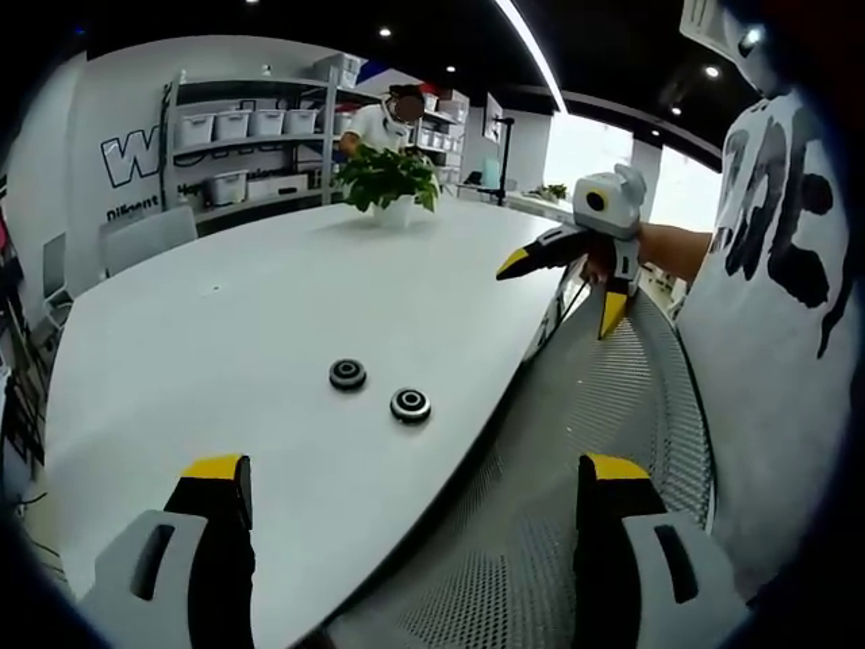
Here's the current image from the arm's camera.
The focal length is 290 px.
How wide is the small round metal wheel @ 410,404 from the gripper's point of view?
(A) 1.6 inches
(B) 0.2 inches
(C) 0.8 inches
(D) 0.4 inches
(A)
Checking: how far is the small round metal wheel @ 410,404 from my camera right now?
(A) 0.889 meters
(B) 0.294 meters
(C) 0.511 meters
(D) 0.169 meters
(B)
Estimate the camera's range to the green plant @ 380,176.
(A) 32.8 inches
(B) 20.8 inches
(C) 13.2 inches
(A)
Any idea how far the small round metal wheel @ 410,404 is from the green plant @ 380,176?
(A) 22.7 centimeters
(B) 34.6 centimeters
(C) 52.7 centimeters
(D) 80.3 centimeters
(D)
